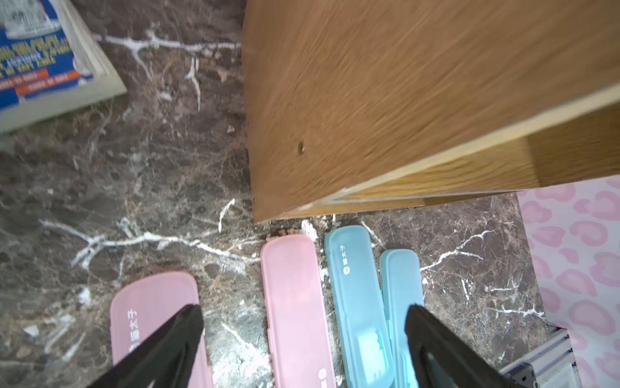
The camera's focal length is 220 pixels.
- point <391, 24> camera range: 74mm
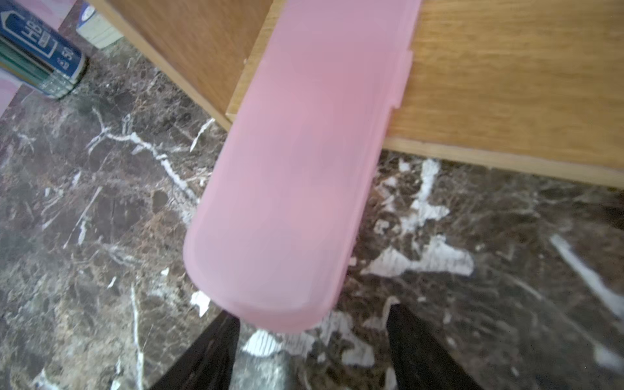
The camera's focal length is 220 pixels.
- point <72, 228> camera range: 187mm
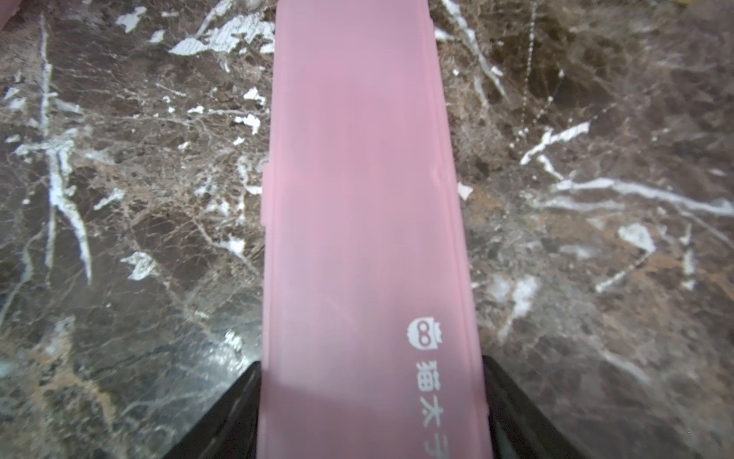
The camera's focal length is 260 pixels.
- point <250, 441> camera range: 82mm
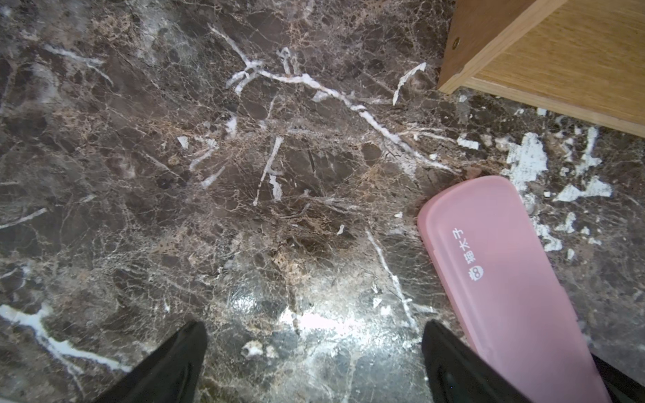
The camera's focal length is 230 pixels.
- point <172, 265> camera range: 178mm
